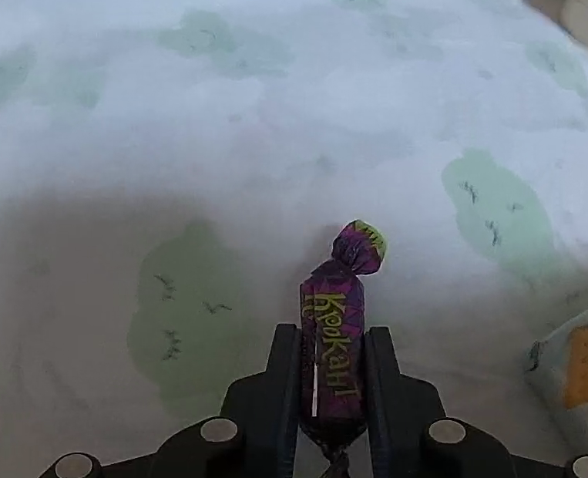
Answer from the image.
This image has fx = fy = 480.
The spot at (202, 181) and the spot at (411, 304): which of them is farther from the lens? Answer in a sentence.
The spot at (202, 181) is more distant.
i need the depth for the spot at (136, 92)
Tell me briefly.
8.7 inches from the camera.
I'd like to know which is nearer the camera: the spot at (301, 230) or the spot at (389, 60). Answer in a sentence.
The nearer one is the spot at (301, 230).
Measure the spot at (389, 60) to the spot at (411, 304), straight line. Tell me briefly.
About 6.1 inches, straight-line.
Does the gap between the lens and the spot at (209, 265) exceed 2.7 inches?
yes
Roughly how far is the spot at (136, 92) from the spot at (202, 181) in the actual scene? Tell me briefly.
Looks like 3.0 inches.
